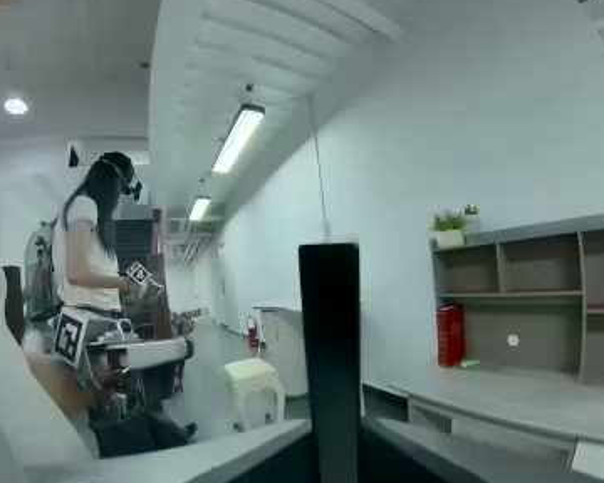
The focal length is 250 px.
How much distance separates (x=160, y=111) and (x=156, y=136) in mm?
350

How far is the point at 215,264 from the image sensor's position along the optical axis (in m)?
4.433

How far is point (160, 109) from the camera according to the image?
6.077 feet

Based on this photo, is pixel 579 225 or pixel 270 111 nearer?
pixel 579 225

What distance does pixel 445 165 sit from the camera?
3.670ft

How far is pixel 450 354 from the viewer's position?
35.64 inches

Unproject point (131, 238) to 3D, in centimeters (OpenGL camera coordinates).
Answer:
(-267.0, 10.9, -374.4)

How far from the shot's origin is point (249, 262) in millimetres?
3378

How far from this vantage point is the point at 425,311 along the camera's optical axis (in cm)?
119.7

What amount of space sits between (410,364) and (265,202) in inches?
88.40

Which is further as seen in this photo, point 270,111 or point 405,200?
point 270,111

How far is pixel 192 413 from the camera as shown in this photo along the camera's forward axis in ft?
5.570

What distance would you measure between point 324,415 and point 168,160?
9.861 feet

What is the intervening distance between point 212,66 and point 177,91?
0.310 metres

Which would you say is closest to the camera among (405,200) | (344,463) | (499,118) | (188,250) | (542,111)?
(344,463)

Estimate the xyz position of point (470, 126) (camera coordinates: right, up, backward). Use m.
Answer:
(0.759, 0.572, -1.000)

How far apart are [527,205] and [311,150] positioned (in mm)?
1694

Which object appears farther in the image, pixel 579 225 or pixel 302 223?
pixel 302 223

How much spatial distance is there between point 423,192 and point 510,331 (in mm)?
807

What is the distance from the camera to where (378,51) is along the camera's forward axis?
1.494 metres

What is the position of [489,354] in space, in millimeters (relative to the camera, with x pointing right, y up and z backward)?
(830, -491, -863)

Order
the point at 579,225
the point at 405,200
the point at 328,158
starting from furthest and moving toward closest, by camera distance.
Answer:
the point at 328,158
the point at 405,200
the point at 579,225

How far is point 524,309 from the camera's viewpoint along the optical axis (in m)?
0.762
